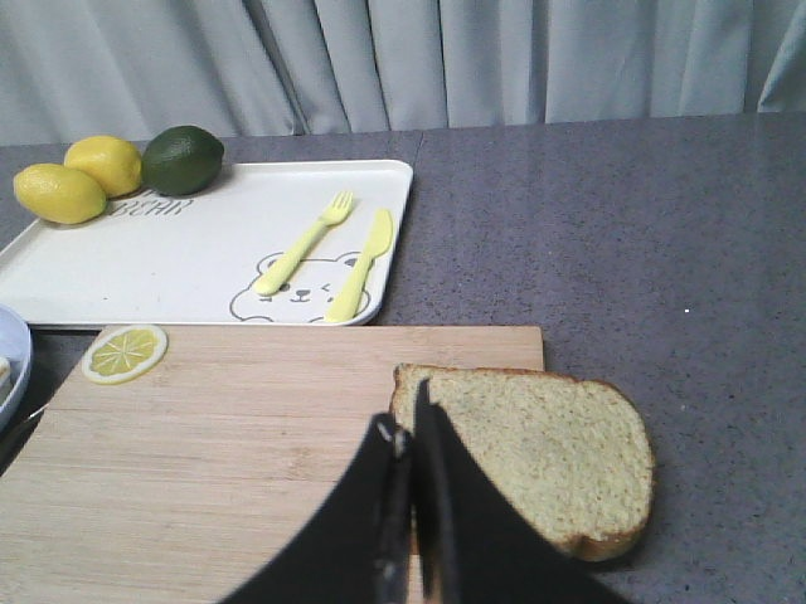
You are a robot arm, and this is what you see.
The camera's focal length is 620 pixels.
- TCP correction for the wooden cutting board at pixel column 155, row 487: Left by 143 millimeters, then down by 160 millimeters
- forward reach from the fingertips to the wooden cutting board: 193 millimeters
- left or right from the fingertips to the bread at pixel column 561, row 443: Right
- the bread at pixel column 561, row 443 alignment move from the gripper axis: Right by 82 millimeters, then down by 123 millimeters
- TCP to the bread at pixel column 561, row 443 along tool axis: 183 millimeters
